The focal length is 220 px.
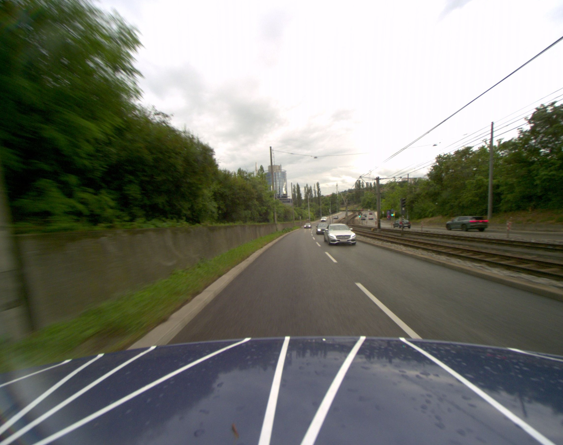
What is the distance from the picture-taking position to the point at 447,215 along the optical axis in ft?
122

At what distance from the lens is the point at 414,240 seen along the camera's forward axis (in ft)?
54.2

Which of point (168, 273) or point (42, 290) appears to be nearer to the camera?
point (42, 290)

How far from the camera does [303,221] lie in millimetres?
75219

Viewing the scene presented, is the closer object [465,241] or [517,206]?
[465,241]

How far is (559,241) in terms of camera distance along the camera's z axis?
483 inches

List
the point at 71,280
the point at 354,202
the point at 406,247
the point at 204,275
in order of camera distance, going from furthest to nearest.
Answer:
the point at 354,202 > the point at 406,247 > the point at 204,275 > the point at 71,280

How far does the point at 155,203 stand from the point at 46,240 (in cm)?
451

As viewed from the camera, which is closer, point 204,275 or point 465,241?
point 204,275

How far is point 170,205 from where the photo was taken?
368 inches

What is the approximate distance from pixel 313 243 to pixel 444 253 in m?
8.72

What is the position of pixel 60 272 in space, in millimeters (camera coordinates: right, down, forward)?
(-3125, 705, 3251)

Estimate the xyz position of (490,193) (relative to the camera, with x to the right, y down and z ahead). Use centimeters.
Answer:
(2554, -349, 2665)

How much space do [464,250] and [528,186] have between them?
20860mm

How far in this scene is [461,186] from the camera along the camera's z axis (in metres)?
35.9

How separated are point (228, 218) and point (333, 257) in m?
10.7

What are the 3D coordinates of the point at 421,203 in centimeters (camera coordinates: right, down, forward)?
(3121, -424, 4876)

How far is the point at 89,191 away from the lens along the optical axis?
20.6ft

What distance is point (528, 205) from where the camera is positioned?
22.1 meters

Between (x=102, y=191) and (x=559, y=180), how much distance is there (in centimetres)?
3080

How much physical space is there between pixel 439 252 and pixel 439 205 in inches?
1508

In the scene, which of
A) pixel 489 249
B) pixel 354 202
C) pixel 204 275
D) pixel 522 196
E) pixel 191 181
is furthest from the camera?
pixel 354 202

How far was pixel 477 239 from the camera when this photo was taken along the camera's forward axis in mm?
14530
